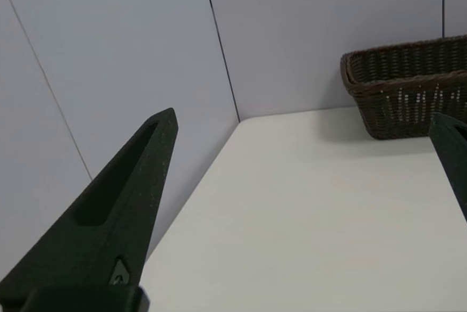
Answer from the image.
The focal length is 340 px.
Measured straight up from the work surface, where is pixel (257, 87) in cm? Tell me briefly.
Measured up from the work surface, pixel (257, 87) is at 6.4 centimetres.
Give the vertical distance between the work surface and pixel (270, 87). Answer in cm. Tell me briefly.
Relative to the work surface, the height of pixel (270, 87) is 6.0 centimetres.
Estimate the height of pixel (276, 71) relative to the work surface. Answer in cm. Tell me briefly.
Pixel (276, 71) is 9.1 centimetres above the work surface.
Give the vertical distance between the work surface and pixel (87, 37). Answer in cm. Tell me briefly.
Pixel (87, 37) is 23.4 centimetres above the work surface.
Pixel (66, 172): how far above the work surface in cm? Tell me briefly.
Pixel (66, 172) is 13.3 centimetres above the work surface.
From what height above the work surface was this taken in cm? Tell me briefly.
The camera is 24.2 centimetres above the work surface.
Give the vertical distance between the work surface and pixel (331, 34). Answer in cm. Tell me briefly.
Measured up from the work surface, pixel (331, 34) is at 14.3 centimetres.
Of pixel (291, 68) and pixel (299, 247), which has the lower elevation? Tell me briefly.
The one that's lower is pixel (299, 247).
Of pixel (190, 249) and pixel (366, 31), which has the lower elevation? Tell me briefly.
The one that's lower is pixel (190, 249).
